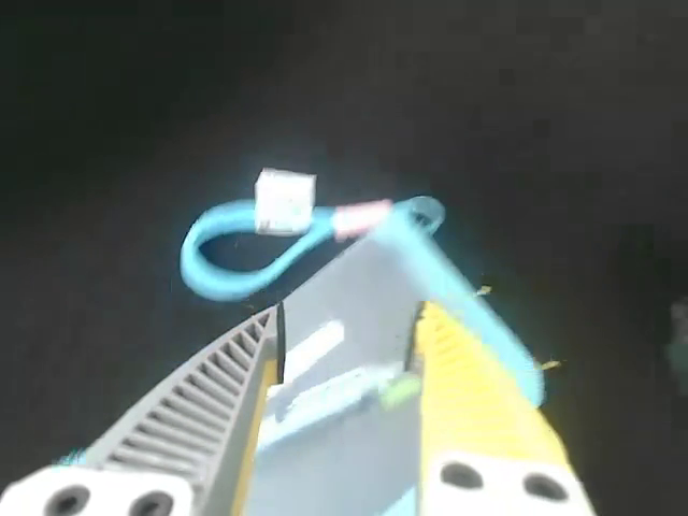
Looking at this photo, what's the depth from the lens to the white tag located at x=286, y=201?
Looks like 29.6cm.

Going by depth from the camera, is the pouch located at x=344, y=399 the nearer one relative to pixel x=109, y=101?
yes

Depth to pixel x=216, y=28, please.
Roughly 33.6cm.

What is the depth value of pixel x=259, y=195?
Depth: 29.7cm.

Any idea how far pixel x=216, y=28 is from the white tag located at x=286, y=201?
They're about 13.8cm apart.

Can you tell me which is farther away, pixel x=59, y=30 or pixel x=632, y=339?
Pixel x=59, y=30 is more distant.

